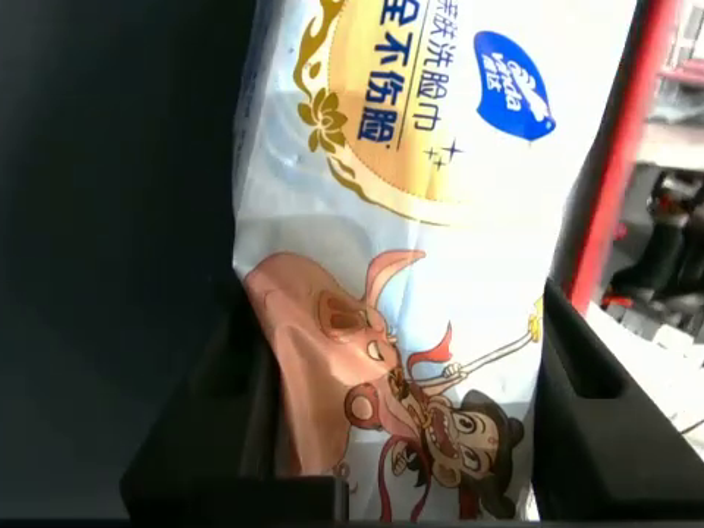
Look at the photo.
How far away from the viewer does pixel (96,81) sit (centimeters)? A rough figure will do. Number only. 22
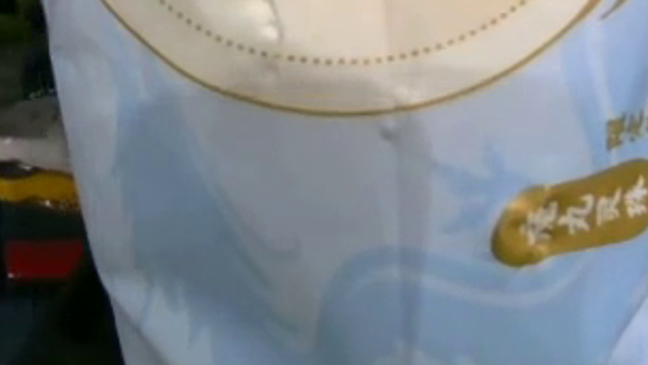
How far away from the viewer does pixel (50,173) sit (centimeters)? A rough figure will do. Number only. 70
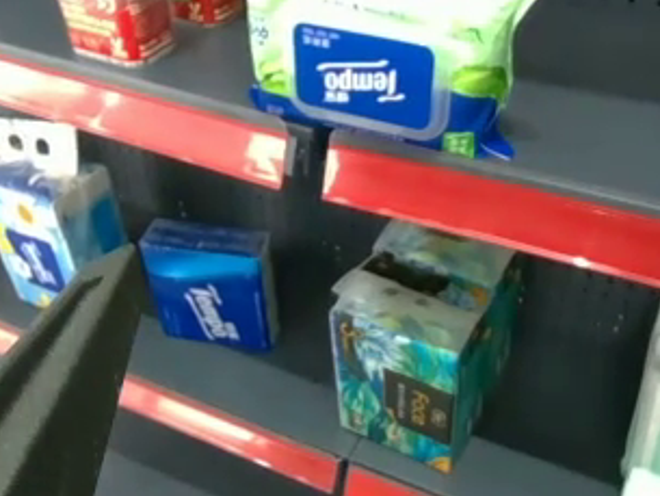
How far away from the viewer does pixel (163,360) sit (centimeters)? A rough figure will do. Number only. 91
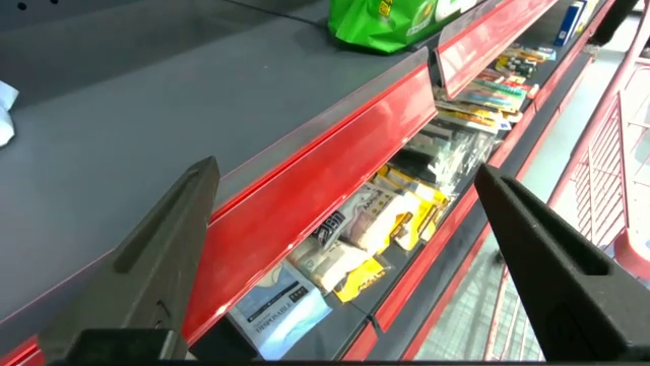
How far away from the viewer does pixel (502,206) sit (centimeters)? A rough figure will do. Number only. 11
